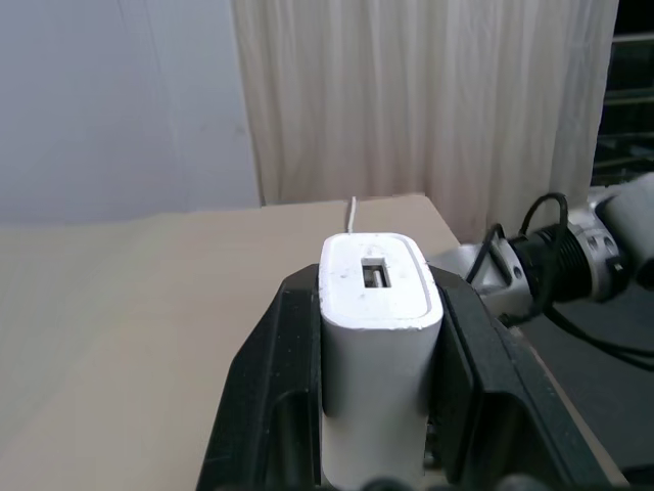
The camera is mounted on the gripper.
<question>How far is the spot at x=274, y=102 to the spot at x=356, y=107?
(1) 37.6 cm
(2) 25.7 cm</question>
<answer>(2)</answer>
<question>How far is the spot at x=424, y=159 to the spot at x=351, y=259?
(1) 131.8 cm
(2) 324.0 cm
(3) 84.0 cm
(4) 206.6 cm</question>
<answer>(1)</answer>
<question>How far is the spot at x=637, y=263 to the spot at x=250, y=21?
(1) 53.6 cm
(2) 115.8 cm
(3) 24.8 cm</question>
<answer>(2)</answer>
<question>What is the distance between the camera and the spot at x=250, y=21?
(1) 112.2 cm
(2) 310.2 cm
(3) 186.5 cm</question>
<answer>(1)</answer>
